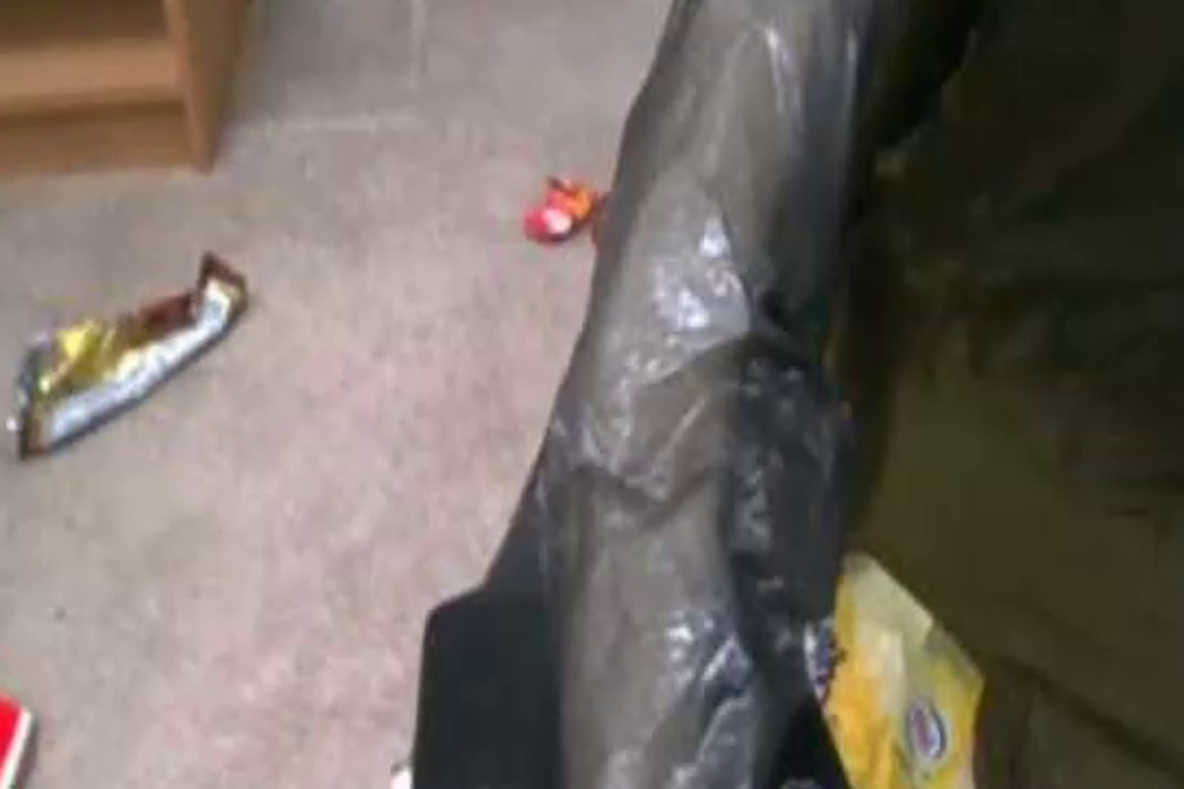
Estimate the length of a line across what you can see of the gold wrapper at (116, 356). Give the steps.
Real span: about 19.2 cm
Edge pixels: (13, 412), (247, 286)
Apparent span = sqrt((247 - 13)^2 + (412 - 286)^2) = 266 px
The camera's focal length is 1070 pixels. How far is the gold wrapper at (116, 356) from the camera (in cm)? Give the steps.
Depth = focal length * real span / apparent span = 1070 * 19.2 / 266 = 77.2 cm
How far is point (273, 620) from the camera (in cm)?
66.7
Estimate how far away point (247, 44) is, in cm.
112.0
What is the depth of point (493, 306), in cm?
84.6
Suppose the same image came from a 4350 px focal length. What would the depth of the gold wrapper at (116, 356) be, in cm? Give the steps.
Depth = focal length * real span / apparent span = 4350 * 19.2 / 266 = 314.0 cm
